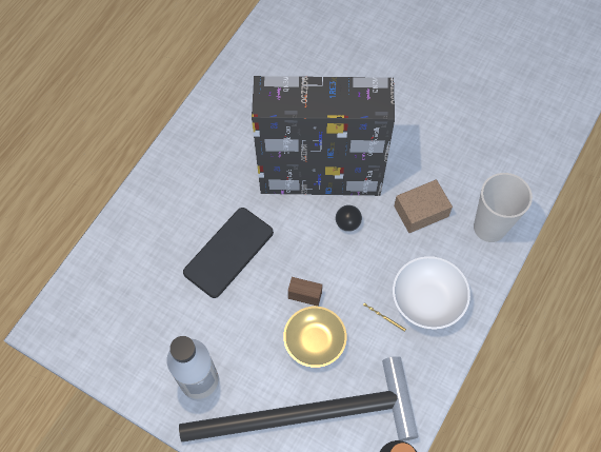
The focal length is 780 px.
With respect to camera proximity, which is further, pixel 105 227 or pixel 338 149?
pixel 105 227

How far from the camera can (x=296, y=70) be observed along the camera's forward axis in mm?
1314

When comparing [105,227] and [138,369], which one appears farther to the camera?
[105,227]

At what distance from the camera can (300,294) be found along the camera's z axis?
111.3 centimetres

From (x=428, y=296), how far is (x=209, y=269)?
1.060ft

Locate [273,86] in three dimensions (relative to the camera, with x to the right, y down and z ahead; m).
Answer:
(-0.036, -0.184, 1.038)

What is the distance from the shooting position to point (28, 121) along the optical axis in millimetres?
2313

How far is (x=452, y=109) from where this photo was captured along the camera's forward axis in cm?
127.9

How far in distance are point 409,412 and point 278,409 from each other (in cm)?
17.7

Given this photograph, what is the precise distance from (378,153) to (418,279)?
198 millimetres

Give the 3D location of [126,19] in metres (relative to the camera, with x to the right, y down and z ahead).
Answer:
(-0.548, -0.650, 2.467)

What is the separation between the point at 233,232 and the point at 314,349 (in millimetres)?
217

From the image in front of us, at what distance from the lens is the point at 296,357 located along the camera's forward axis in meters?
1.089

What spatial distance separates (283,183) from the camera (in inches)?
46.64

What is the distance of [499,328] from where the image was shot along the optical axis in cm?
203.8

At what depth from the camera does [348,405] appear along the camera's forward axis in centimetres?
105.5
